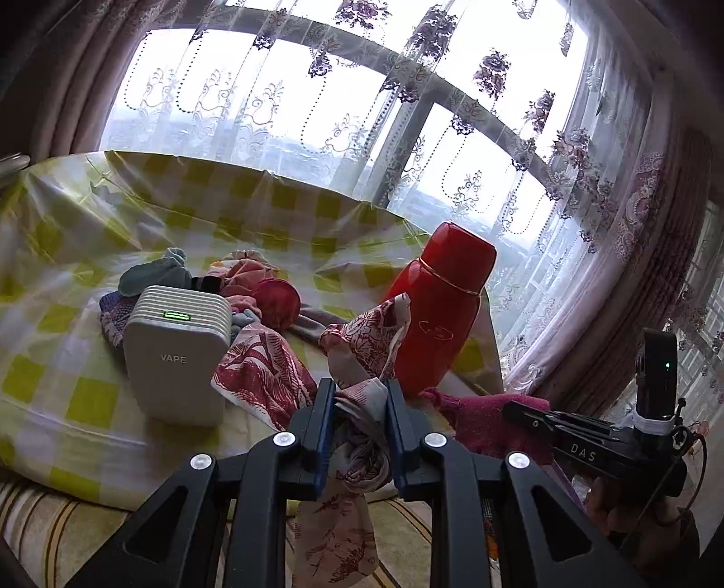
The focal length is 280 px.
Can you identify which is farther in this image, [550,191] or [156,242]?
[550,191]

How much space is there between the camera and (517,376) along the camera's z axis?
118.9cm

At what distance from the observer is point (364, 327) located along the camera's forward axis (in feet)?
0.435

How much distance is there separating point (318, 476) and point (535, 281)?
122.9 cm

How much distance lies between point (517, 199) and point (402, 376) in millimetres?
776

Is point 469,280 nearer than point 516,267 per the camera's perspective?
Yes

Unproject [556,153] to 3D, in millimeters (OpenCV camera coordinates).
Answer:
(726, -578, 697)

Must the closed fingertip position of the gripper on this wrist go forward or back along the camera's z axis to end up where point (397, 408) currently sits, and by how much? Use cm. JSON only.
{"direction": "back", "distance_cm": 3.4}

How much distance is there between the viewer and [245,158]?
1.886ft

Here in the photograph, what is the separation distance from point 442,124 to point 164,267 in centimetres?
77.3

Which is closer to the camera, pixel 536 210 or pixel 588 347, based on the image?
pixel 536 210

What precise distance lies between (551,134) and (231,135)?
1032 mm

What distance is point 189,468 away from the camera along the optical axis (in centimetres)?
6.0

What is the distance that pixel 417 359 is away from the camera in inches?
13.30

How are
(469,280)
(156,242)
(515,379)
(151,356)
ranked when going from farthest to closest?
(515,379), (156,242), (469,280), (151,356)

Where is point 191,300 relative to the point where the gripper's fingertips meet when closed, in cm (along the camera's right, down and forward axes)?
(-12.4, -4.4, 5.3)

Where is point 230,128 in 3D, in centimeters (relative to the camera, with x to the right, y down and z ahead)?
(-30.5, -44.5, 51.6)

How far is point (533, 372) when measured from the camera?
42.87 inches

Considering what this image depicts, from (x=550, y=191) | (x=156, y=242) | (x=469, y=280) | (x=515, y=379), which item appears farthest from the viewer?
(x=515, y=379)

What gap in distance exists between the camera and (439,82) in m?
0.562

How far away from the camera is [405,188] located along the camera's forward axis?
77.0 cm

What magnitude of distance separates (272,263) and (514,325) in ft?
3.638

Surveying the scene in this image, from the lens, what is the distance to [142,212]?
0.409 metres

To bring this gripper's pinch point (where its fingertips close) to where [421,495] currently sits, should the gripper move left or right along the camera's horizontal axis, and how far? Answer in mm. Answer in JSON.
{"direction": "right", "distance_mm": 19}

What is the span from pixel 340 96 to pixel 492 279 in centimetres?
80.5

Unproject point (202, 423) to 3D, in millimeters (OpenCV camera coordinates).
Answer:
(-143, 103, 214)

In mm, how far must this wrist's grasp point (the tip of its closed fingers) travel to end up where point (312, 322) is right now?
284
